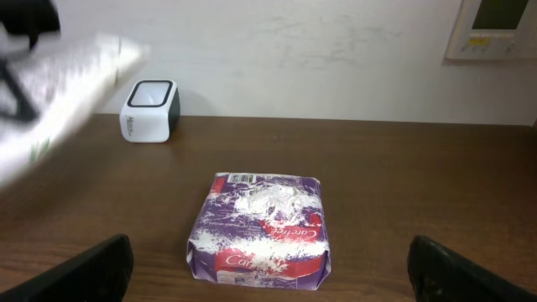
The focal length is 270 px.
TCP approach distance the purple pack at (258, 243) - 0.113m
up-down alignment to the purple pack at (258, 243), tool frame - down 0.105m
